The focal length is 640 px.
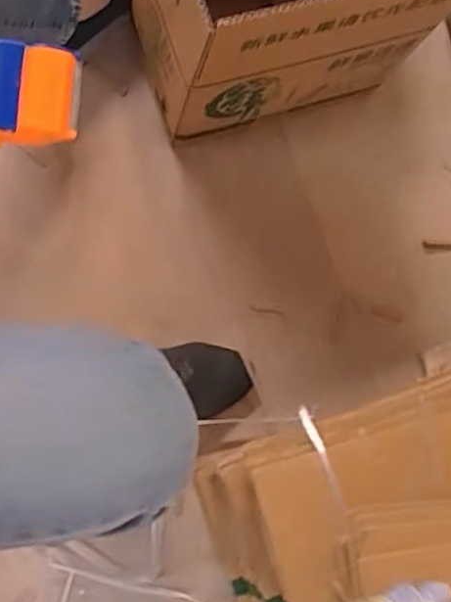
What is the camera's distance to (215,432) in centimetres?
82.7

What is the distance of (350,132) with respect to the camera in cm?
90.3

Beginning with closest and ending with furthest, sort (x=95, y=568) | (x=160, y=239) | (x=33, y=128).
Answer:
(x=33, y=128) → (x=95, y=568) → (x=160, y=239)

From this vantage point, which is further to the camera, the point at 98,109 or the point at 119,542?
the point at 98,109

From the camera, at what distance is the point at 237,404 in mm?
822

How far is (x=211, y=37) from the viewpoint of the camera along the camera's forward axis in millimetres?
585

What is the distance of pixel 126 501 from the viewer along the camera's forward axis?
0.350 metres

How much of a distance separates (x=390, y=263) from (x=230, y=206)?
22.4 centimetres

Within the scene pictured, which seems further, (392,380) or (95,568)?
(392,380)

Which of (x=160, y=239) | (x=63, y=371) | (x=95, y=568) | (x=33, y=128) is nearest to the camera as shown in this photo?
(x=63, y=371)

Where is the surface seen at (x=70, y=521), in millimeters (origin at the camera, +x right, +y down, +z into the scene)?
(-79, 110, 340)

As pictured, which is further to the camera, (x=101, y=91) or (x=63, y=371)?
(x=101, y=91)

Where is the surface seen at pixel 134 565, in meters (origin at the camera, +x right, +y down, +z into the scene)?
(-0.108, 0.297, 0.788)

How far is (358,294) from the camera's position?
0.886 metres

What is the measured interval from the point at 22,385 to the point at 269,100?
573 millimetres

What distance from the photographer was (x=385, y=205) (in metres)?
0.910

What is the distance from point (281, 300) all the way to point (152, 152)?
265 millimetres

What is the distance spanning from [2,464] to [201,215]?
0.585 m

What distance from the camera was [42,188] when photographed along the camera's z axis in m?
0.838

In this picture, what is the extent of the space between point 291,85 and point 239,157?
145mm

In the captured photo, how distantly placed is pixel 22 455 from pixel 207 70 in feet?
1.495

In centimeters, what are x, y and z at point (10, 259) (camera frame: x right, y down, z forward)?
(-28.1, -5.2, 81.7)

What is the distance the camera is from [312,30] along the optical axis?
0.638 m
